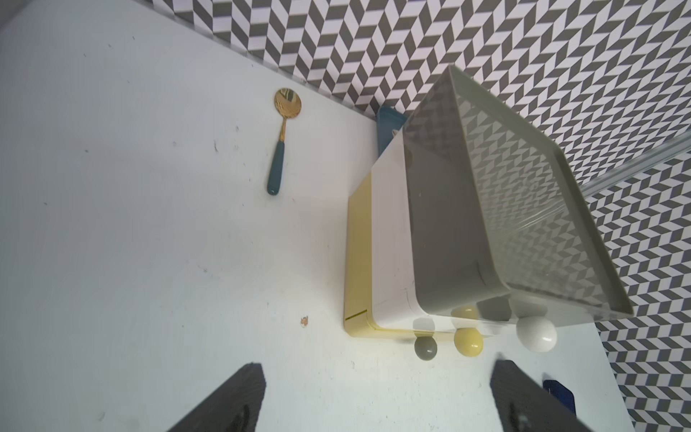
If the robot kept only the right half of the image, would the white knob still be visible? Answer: yes
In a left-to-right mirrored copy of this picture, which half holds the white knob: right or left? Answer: left
